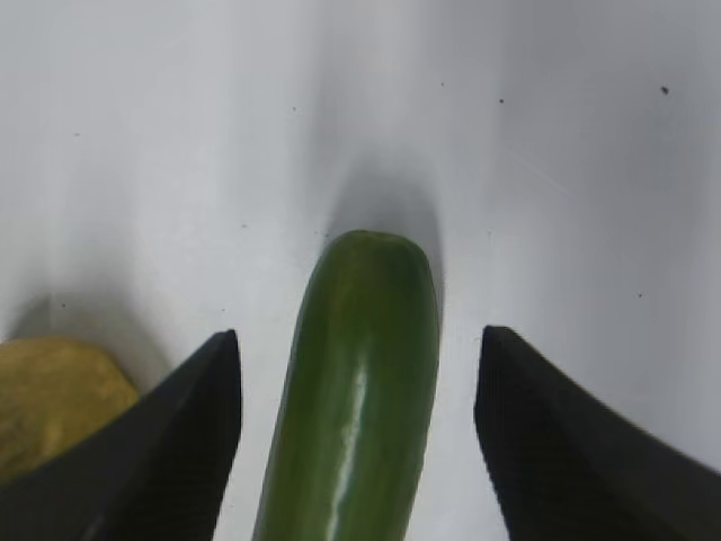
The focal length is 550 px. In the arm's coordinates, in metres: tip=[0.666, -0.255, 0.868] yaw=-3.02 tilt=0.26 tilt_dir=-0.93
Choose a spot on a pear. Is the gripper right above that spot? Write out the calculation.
Pear: at (52, 401)
Going straight down, the gripper lands at: (369, 323)
Gap right in the image ≈ -0.091 m
Gap up in the image ≈ -0.024 m
Image right, in the arm's axes = (cos(yaw), sin(yaw)) = (cos(-3.02), sin(-3.02)) = (-0.993, -0.121)
Image up, in the arm's axes = (-sin(yaw), cos(yaw)) = (0.121, -0.993)
Move = gap right · image right + gap up · image up = -0.091 · (-0.993, -0.121) + (-0.024) · (0.121, -0.993) = (0.087, 0.035) m
Target = tip + move = (0.666, -0.255) + (0.087, 0.035) = (0.753, -0.220) m
Distance to move = √(0.087² + 0.035²) = 0.094 m
Lined up (within 0.02 m)? 0.094 ≥ 0.02, so no
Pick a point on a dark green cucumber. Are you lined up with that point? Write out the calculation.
Dark green cucumber: at (358, 393)
Going straight down, the gripper lands at: (369, 323)
Gap right in the image ≈ -0.003 m
Gap up in the image ≈ -0.020 m
Image right, in the arm's axes = (cos(yaw), sin(yaw)) = (cos(-3.02), sin(-3.02)) = (-0.993, -0.121)
Image up, in the arm's axes = (-sin(yaw), cos(yaw)) = (0.121, -0.993)
Move = gap right · image right + gap up · image up = -0.003 · (-0.993, -0.121) + (-0.020) · (0.121, -0.993) = (0.001, 0.020) m
Target = tip + move = (0.666, -0.255) + (0.001, 0.020) = (0.667, -0.235) m
Distance to move = √(0.001² + 0.020²) = 0.02002 m
Lined up (within 0.02 m)? 0.02002 ≥ 0.02, so no
